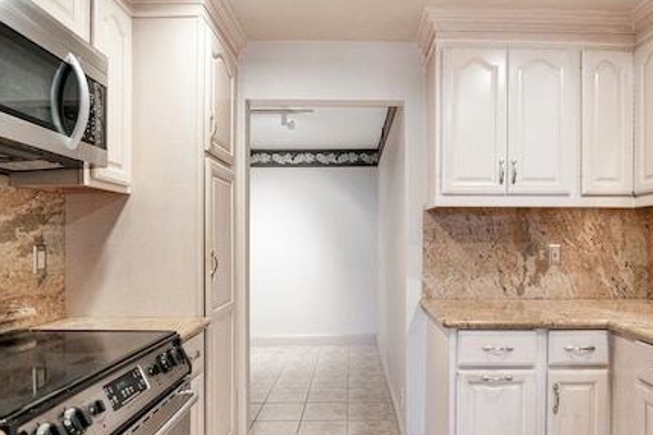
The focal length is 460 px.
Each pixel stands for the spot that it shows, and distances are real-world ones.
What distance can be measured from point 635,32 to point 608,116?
0.45 metres

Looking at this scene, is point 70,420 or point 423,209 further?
point 423,209

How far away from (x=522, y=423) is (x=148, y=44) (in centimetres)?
234

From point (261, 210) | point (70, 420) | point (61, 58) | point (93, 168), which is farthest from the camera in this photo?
point (261, 210)

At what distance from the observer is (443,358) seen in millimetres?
2037

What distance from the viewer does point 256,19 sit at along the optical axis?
2.56 meters

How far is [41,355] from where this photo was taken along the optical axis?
1491 mm

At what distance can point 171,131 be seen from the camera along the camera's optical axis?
7.16 ft

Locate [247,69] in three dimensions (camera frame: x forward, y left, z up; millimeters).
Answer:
(2818, 436, 839)

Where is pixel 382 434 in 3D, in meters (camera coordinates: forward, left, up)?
(2.93, -0.38, -1.44)

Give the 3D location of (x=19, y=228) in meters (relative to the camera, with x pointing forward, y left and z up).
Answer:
(1.95, 1.18, -0.05)

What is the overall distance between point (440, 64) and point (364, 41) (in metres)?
0.57

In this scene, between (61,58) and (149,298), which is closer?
(61,58)

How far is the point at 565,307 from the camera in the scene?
2.20 meters

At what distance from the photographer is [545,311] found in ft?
6.95

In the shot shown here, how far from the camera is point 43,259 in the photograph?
206 centimetres

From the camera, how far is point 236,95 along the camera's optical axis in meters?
2.78

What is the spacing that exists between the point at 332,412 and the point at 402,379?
2.72ft

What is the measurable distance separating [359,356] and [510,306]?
2.97 metres

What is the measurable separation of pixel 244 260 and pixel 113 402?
4.99 feet

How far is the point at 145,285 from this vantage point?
214 cm

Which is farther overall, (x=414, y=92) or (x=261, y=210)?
(x=261, y=210)

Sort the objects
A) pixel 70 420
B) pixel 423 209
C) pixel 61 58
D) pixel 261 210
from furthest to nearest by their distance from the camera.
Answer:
pixel 261 210
pixel 423 209
pixel 61 58
pixel 70 420
